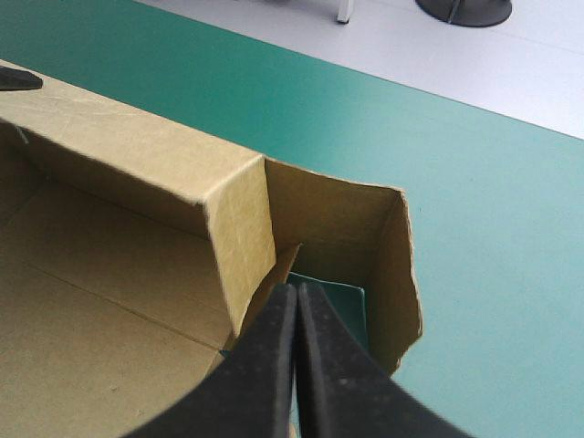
Relative to the gripper, how far over to the left or right is the box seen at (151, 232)?
15.2 cm left

Looking down the gripper's axis, how far ahead of the tips is the box?
33.4 cm

